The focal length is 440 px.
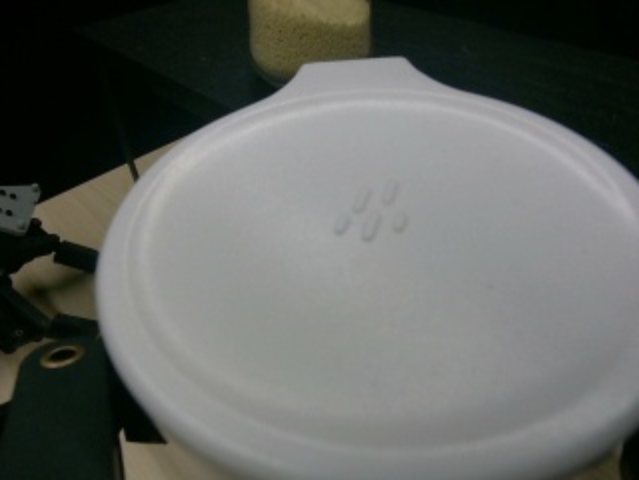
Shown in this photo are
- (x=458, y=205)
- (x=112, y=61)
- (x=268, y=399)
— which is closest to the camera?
(x=268, y=399)

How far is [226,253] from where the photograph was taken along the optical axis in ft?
0.252

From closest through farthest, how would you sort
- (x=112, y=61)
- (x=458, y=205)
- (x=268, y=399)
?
(x=268, y=399) → (x=458, y=205) → (x=112, y=61)

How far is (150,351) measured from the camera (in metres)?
0.064

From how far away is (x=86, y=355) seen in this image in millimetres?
72

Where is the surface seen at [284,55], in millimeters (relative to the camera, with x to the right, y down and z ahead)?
(-17, -87, 202)

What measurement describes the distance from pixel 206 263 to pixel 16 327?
300 mm

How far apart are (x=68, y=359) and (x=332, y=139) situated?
65 mm

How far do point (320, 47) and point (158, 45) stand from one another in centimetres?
13.4

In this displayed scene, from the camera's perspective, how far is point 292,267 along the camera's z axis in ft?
0.244

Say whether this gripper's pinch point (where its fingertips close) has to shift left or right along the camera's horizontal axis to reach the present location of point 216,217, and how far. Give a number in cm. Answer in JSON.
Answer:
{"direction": "left", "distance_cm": 2.6}

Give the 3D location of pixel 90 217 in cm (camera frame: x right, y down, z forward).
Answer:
(-25.1, -2.5, 46.8)

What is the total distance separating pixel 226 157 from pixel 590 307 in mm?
71

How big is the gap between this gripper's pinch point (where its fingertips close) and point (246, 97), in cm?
14.3

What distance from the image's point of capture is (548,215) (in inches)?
3.06

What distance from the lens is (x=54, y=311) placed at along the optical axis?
14.73 inches

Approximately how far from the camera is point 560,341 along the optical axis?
0.063 m

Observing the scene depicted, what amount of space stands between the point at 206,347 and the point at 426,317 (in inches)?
1.32

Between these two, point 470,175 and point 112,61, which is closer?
point 470,175

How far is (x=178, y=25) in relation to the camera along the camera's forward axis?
0.995 ft

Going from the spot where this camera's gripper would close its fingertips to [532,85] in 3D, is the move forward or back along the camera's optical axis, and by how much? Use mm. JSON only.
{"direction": "forward", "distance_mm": 125}

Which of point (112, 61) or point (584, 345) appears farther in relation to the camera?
point (112, 61)

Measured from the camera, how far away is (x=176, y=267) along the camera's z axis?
7.5 cm

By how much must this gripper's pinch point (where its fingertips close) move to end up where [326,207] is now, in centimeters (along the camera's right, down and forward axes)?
(-0.5, -1.3, -3.0)

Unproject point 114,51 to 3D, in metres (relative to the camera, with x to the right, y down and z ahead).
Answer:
(-0.129, -0.119, 0.268)

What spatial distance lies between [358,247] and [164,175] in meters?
0.043

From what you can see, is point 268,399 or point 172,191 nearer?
point 268,399
